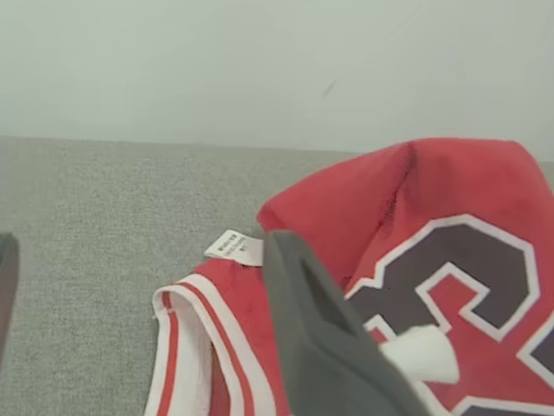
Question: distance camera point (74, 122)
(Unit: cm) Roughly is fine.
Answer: about 56 centimetres

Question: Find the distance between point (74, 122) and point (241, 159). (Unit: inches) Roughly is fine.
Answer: about 9 inches

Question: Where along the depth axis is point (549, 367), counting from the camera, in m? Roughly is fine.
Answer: about 0.19 metres

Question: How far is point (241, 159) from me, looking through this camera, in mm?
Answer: about 426 millimetres

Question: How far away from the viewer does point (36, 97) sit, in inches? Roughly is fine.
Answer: about 21 inches

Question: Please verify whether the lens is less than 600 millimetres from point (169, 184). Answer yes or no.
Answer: yes

